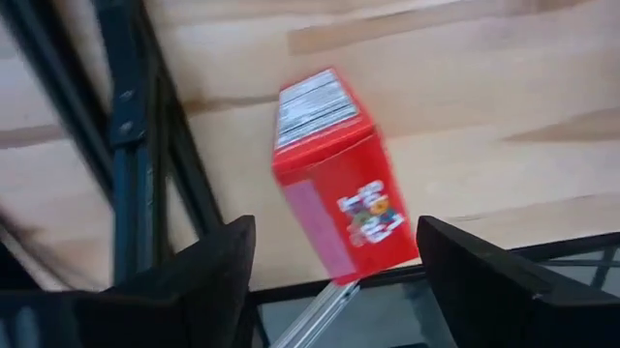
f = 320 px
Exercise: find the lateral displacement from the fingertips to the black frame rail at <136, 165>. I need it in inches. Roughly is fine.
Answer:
It's 4 in to the left.
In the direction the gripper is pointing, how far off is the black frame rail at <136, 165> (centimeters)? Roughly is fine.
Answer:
7 cm more.
